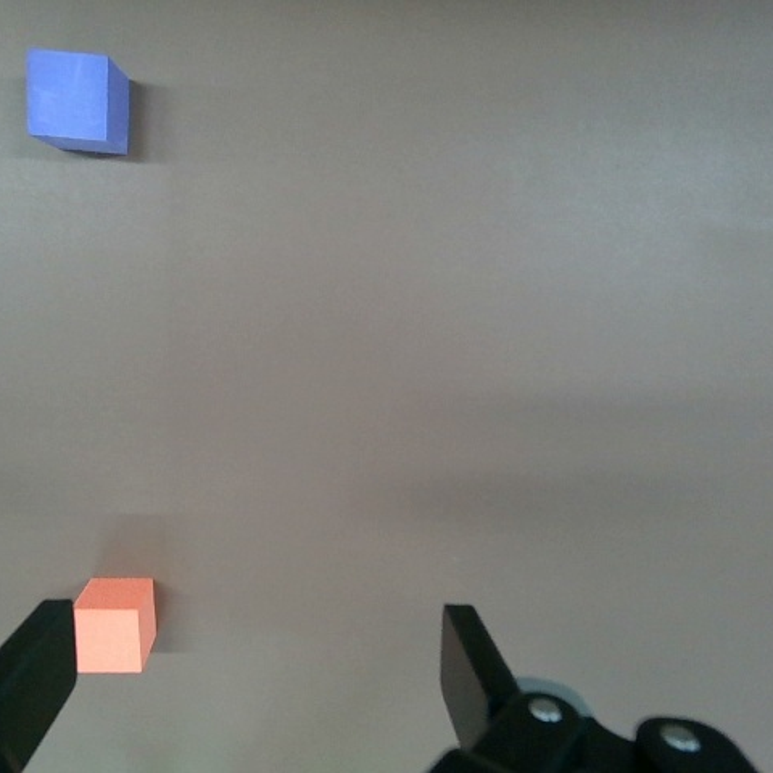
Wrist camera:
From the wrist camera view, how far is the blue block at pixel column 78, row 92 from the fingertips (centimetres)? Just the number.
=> 43.5
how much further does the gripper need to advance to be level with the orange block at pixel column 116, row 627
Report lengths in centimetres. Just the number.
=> 36.4
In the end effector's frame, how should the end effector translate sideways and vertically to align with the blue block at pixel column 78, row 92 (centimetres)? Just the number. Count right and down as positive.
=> -15.4, -24.3
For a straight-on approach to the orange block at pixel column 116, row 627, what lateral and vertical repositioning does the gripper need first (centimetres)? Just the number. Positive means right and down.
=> -15.2, 19.3
